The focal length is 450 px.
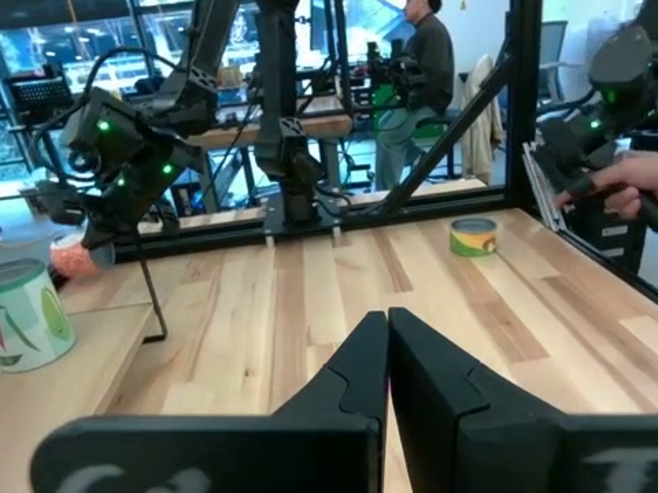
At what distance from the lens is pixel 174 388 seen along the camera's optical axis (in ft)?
1.371

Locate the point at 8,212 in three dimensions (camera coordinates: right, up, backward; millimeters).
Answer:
(-2514, 264, -3539)

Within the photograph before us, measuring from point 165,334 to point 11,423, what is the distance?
175 mm

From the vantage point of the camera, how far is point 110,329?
0.440 m

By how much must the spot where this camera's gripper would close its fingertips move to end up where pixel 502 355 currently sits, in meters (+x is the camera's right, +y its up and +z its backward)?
(0.148, -0.082, -0.299)

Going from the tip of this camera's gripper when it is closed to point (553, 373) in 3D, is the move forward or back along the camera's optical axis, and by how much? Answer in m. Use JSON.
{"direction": "forward", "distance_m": 0.270}

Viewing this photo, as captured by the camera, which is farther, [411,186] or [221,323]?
[411,186]

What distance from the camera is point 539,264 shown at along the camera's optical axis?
21.82 inches

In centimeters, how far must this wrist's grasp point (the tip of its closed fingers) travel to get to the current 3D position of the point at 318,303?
42.5

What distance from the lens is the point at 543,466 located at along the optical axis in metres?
0.038

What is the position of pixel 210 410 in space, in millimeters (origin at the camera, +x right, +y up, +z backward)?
(-103, -142, -386)

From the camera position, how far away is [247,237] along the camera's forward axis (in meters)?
0.713

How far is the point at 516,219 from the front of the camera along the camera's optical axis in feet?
2.269

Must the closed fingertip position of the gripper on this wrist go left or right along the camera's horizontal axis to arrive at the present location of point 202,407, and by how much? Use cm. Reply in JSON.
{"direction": "left", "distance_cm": 12.5}

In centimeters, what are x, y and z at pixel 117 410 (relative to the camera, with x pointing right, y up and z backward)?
(-18.9, -14.7, -39.9)

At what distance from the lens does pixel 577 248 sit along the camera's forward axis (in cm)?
58.1

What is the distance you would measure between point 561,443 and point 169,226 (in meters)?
0.663

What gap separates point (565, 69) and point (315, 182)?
3689 millimetres

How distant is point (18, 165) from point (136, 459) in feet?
14.635

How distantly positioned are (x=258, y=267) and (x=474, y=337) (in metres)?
0.322

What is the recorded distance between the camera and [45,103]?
3444 mm

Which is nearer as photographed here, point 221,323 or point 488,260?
point 221,323

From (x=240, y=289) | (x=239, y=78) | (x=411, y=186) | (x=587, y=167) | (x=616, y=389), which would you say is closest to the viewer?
(x=616, y=389)

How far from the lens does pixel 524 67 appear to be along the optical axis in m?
0.654

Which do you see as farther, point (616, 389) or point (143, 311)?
point (143, 311)

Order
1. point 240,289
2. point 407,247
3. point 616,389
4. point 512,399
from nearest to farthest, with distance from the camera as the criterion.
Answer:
1. point 512,399
2. point 616,389
3. point 240,289
4. point 407,247

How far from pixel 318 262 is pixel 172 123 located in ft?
0.855
